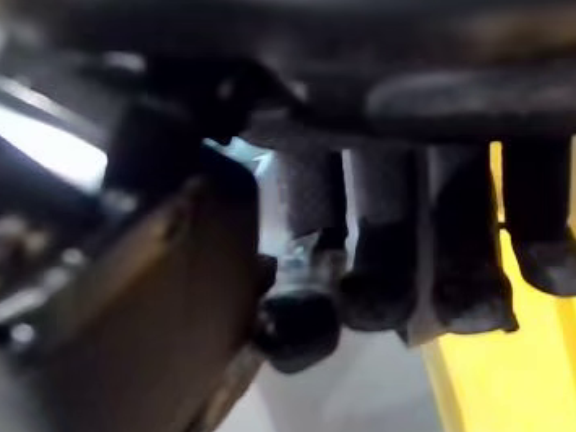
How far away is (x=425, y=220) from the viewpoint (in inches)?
4.37

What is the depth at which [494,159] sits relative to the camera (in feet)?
0.356

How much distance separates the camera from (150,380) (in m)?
0.066

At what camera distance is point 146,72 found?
0.063 m

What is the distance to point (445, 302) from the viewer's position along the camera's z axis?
101 mm

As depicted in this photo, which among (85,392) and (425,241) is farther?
(425,241)

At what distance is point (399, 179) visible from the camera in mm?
110

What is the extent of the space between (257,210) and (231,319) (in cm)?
1.8

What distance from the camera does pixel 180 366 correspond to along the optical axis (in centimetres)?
7.2

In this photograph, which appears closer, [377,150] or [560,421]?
[377,150]

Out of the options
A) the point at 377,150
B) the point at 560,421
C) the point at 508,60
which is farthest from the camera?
the point at 560,421

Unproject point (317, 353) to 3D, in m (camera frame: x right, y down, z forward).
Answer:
(0.006, 0.027, 0.097)

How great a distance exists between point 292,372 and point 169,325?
0.038 metres

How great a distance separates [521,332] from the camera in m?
0.173

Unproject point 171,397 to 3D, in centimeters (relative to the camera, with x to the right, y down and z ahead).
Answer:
(-1.6, 2.6, 7.2)

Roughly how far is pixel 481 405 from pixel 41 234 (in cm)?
24.1

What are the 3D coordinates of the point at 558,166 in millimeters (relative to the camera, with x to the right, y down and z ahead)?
(57, -11, 98)

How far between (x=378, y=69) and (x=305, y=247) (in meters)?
0.064

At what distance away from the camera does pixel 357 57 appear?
0.053 metres

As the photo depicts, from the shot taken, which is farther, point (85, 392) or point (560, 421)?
point (560, 421)

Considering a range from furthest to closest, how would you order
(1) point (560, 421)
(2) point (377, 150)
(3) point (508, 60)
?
(1) point (560, 421), (2) point (377, 150), (3) point (508, 60)

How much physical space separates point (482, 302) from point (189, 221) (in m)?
0.066

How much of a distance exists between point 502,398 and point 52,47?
21.7 centimetres
